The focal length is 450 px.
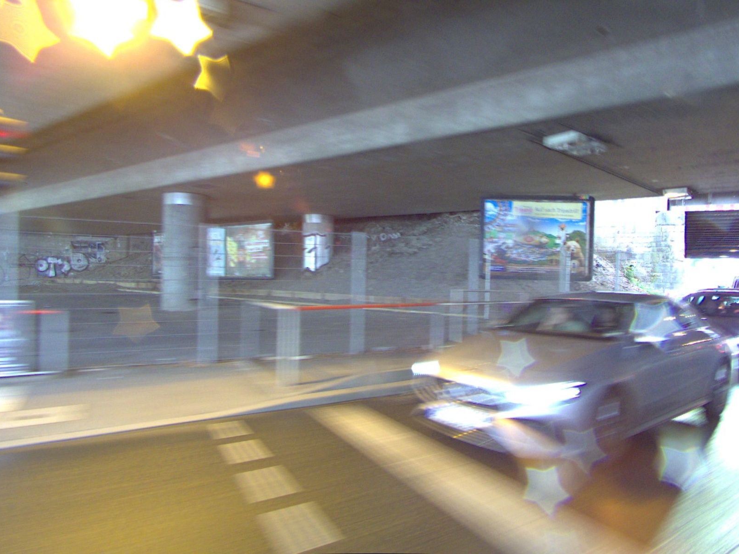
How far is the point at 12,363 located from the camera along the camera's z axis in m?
5.88

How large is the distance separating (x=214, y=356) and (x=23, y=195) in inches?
841

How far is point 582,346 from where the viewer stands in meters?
4.05

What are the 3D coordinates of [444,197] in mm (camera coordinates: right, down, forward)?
(2885, -2948, 17471)

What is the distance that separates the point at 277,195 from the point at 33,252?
2952cm

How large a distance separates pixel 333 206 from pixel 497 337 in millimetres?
16732

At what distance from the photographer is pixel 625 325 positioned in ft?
14.2

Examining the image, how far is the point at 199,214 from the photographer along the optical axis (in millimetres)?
17351

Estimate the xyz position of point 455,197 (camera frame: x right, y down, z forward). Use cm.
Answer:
(333, -294, 1745)

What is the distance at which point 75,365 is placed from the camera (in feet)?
21.8

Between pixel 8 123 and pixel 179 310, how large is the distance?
13.0 metres

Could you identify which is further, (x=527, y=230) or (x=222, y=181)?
(x=527, y=230)

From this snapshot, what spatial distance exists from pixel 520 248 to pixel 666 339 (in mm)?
12044

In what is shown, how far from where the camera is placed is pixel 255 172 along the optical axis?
1352 centimetres

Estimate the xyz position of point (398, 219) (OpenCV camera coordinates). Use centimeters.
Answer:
(170, -322, 2640)

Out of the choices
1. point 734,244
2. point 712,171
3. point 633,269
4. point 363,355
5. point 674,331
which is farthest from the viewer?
point 734,244

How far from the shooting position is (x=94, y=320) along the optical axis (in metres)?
13.4

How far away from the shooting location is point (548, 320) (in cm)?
573

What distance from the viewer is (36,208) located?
2330 centimetres

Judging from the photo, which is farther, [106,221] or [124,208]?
[106,221]

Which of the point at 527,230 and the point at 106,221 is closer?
the point at 527,230

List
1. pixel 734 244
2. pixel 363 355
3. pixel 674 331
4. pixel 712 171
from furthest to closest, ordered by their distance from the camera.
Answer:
pixel 734 244 > pixel 712 171 > pixel 363 355 > pixel 674 331

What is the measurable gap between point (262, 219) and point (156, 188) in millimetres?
7258
